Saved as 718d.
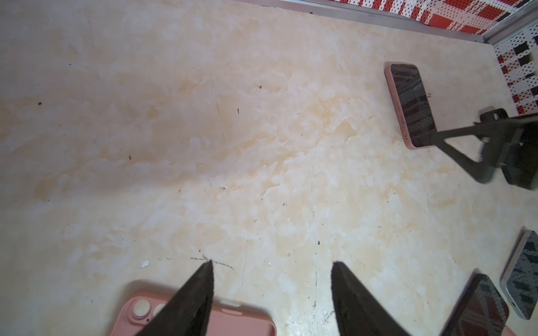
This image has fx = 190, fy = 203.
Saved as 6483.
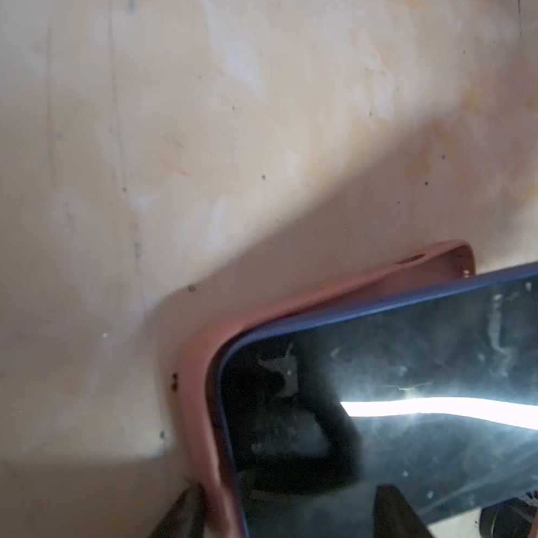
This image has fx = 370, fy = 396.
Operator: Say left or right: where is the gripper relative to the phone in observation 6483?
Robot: left
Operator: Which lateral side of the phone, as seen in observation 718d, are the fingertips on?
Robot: left
